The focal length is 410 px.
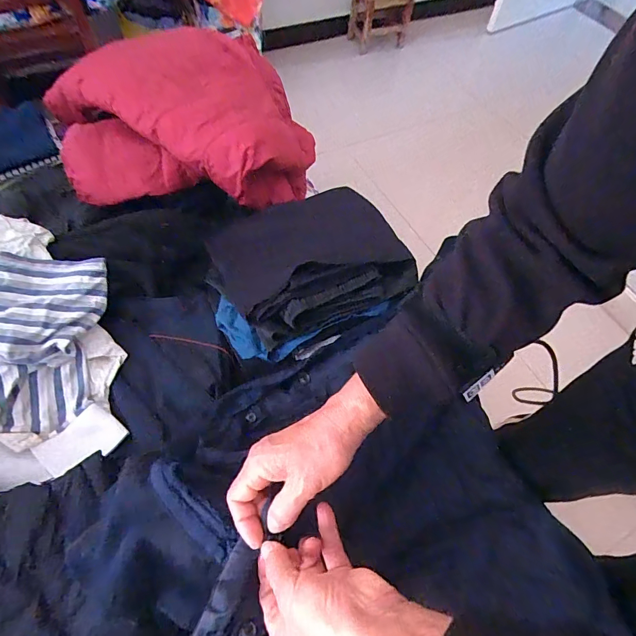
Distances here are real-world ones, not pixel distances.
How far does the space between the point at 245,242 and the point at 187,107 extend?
260 millimetres

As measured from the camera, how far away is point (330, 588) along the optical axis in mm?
282

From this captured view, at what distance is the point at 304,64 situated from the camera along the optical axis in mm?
1941

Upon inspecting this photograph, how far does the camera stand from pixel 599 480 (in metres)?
0.559

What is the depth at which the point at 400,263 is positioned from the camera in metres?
0.604

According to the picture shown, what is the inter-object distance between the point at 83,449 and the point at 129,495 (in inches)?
8.93

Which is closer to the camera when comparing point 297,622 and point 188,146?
point 297,622

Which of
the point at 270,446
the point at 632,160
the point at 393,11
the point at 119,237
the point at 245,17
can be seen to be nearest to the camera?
the point at 632,160

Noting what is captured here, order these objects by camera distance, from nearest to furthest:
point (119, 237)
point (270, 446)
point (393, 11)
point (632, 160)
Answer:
point (632, 160)
point (270, 446)
point (119, 237)
point (393, 11)

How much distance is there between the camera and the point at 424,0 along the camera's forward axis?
6.933 ft

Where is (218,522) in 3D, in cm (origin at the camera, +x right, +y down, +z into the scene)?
(-8.8, 18.1, 36.0)

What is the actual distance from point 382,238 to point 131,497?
461 millimetres

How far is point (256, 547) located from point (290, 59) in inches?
83.80

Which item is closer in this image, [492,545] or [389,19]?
[492,545]

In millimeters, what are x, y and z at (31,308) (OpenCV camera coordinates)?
(-405, -13, 577)

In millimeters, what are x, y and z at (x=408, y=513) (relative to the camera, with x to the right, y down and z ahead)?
(127, 276, 575)

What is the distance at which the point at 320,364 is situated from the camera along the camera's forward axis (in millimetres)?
573

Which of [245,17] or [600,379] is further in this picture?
[245,17]

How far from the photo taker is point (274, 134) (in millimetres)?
767

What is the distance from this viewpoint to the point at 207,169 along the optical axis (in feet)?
2.348

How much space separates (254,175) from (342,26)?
1919 millimetres

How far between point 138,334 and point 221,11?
4.652 ft

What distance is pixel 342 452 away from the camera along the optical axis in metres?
0.332
